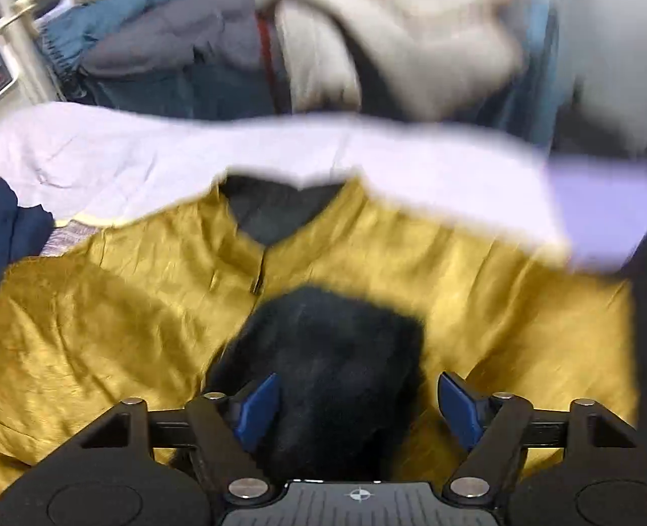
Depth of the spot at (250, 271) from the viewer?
28.5 cm

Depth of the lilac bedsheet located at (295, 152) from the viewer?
40.6 cm

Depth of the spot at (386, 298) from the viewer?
25.0 cm

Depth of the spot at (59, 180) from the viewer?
45.6 cm

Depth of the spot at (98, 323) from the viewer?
21.5 cm

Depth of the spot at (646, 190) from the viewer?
29.3 cm

